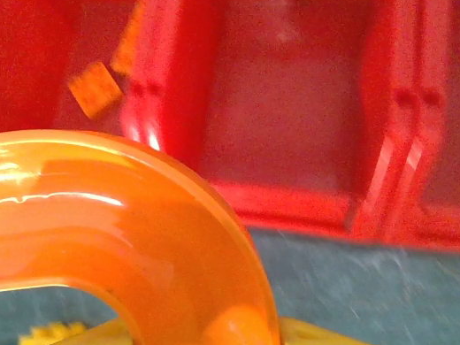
Input: Which side should I shove the curved orange arch from, right or left, so it slides out of the frame across the closer side edge?
Output: right
Input: Would a gripper nudging the curved orange arch straight to the image's vertical midline push it right or left?
Output: right
Input: Using clock directions with 12 straight ahead, is the orange lego at (95, 90) nearer 9 o'clock or 3 o'clock for someone in front of the camera facing it?
Output: 3 o'clock
Input: Would it be accurate to say the curved orange arch is farther from the camera than the orange lego at (95, 90)?
Output: no
Input: Suppose the planner mirrors the frame horizontally. Which side, right or left, holds the orange lego at (95, 90)?
Output: right
